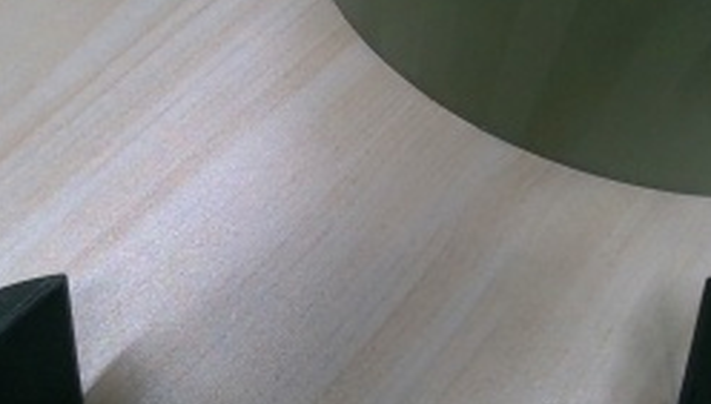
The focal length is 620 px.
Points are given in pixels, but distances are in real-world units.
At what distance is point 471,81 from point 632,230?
4.0cm

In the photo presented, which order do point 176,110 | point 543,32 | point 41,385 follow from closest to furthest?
point 41,385 < point 543,32 < point 176,110

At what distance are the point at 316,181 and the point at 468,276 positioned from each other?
0.107ft

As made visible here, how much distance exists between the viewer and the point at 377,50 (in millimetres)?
133

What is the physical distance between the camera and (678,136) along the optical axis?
0.106m

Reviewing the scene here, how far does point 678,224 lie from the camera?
116mm

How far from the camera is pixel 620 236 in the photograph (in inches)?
4.48

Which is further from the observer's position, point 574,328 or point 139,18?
point 139,18

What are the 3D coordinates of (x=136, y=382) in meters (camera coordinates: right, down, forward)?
(-0.035, 0.029, 0.095)

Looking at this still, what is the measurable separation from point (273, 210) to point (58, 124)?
0.155 ft

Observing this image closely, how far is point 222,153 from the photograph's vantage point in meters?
0.119

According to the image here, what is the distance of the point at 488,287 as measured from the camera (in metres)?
0.107

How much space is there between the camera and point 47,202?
112mm

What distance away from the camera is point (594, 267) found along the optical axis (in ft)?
0.362

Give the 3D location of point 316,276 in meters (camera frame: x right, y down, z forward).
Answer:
(-0.007, 0.013, 0.107)

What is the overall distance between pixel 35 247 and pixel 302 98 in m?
0.057

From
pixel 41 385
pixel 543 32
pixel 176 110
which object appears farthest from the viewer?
pixel 176 110

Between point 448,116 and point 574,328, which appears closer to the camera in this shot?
point 574,328

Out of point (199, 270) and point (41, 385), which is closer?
point (41, 385)

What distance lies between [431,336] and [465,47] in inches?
1.98

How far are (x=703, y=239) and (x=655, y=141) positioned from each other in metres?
0.021

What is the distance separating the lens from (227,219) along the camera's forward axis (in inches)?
4.39

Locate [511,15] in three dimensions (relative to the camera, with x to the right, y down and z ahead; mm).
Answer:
(24, -29, 101)
